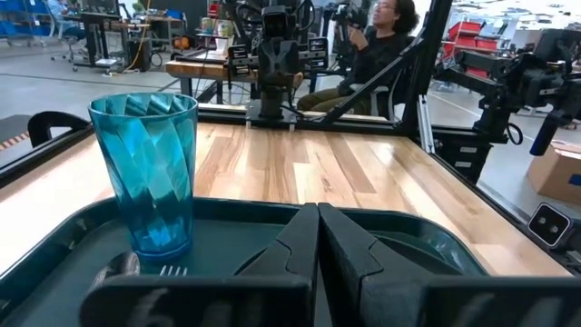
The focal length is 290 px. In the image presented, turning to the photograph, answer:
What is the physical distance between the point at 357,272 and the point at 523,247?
45.0cm

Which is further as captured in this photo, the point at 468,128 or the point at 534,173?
the point at 534,173

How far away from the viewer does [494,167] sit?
10.415 ft

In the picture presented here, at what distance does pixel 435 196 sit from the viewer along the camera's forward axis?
1.640 ft

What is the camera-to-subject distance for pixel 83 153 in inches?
20.60

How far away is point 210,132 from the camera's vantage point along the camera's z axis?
685 millimetres

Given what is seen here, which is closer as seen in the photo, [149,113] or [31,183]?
[149,113]

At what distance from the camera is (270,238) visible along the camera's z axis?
358 millimetres

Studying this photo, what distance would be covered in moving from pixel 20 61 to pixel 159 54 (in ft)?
7.421

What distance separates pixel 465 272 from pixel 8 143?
11.190 ft

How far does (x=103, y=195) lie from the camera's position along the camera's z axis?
40.7 centimetres

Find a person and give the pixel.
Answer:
[381,45]

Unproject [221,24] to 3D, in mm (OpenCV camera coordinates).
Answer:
(-486, -959, 1985)

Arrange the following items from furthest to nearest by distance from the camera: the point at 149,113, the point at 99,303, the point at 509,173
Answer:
the point at 509,173
the point at 149,113
the point at 99,303

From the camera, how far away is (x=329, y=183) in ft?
1.674

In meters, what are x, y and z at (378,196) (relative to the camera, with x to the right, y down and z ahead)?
(0.140, 0.050, 0.482)

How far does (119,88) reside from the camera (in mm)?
4384

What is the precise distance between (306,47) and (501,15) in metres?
6.129
